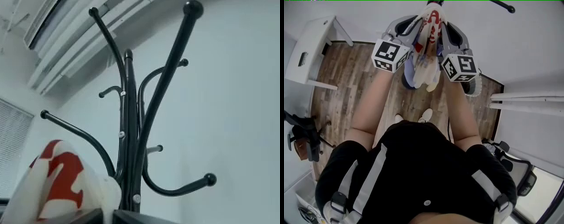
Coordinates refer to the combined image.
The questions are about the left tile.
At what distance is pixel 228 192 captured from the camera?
0.41 m

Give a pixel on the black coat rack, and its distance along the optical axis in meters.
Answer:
(130, 132), 0.228 meters

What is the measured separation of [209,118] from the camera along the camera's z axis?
602 millimetres

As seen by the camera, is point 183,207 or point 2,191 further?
point 2,191

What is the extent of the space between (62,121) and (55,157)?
183mm

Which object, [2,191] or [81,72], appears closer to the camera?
[2,191]

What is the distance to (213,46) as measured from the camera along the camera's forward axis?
80.2cm

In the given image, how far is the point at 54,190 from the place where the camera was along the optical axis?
0.08 m

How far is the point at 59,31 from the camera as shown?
49.07 inches

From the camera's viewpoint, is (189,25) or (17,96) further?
(17,96)

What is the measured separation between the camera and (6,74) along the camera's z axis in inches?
52.34

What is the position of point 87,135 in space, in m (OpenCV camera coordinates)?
(-0.096, 0.042, 0.240)

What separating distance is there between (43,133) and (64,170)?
6.161 feet

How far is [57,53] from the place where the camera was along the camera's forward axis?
139.1 centimetres

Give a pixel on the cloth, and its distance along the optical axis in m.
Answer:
(57, 182), 0.084 m

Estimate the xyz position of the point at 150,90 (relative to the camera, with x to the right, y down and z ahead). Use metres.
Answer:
(0.068, -0.134, 0.909)

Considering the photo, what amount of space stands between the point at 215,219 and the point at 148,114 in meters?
0.48

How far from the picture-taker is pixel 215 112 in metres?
0.60

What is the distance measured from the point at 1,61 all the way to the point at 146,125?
2282 mm
